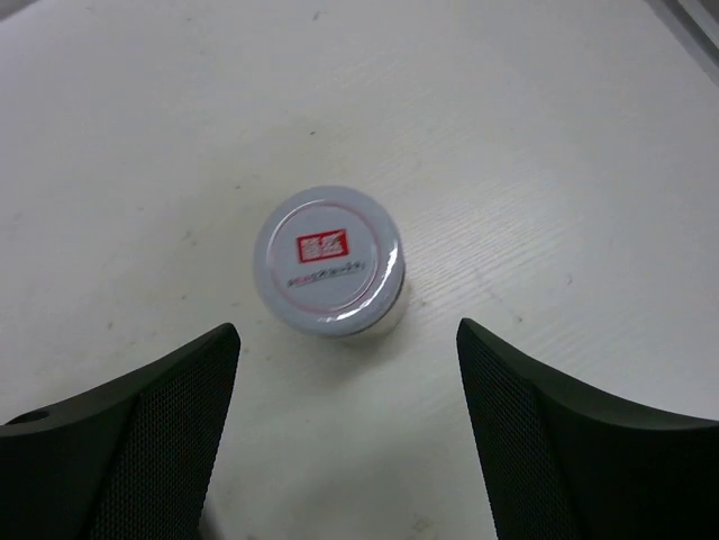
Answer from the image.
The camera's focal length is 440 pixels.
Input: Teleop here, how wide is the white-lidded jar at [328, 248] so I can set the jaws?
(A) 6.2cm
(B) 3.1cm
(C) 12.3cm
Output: (A) 6.2cm
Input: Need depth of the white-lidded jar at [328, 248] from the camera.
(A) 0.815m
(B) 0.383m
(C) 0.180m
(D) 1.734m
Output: (C) 0.180m
